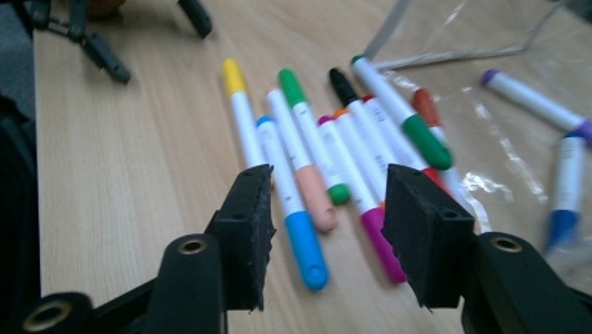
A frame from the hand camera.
Input: If I'm looking through this camera, how far away is the spot at pixel x=102, y=80? Round it. Answer in a sentence.
Output: The spot at pixel x=102, y=80 sits 0.28m from the camera.
Input: camera to the blue-capped marker at x=295, y=228 distance pls
Round it. Answer in a sentence.
Output: As far as I can tell, the blue-capped marker at x=295, y=228 is 0.20m from the camera.
Input: Depth to the spot at pixel x=154, y=74, please. Round it. Answer in a sentence.
Output: From the viewpoint of this photo, the spot at pixel x=154, y=74 is 0.29m away.
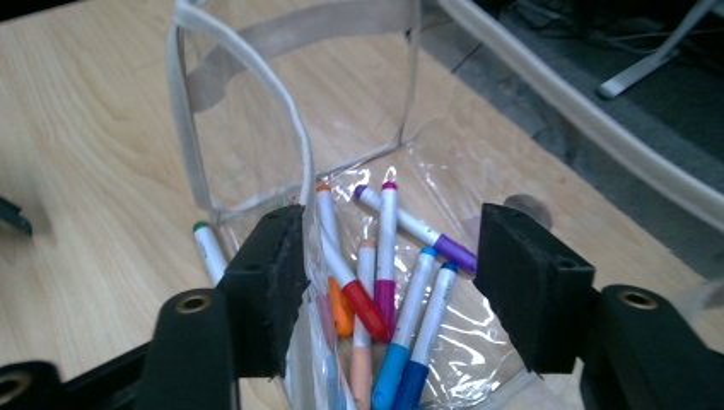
Input: If I'm looking through this camera, how far away is the markers at x=385, y=282? Round it. Answer in a sentence.
Output: The markers at x=385, y=282 sit 0.30m from the camera.
Input: camera to the spot at pixel x=219, y=260 distance pls
Round it. Answer in a sentence.
Output: As far as I can tell, the spot at pixel x=219, y=260 is 0.30m from the camera.
Input: Depth to the spot at pixel x=28, y=94, please. Round it. Answer in a sentence.
Output: From the viewpoint of this photo, the spot at pixel x=28, y=94 is 0.39m away.
